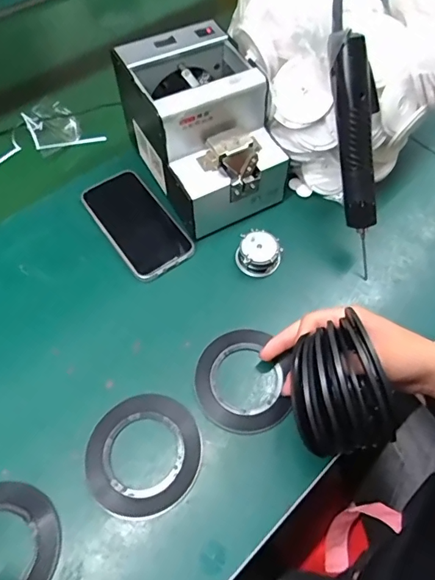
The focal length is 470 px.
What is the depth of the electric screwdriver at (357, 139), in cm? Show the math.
Edges: (343, 34), (366, 279)
Real span across the line of sight ~ 26.4 cm
Span in pixels = sqrt((366 - 343)**2 + (279 - 34)**2) = 246 px
Depth = focal length * real span / span in pixels = 470 * 26.4 / 246 = 50.4 cm
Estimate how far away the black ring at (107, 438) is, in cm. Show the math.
Edges: (142, 394), (142, 519)
Real span across the line of sight ~ 11.2 cm
Span in pixels = 519 - 394 = 125 px
Depth = focal length * real span / span in pixels = 470 * 11.2 / 125 = 42.1 cm
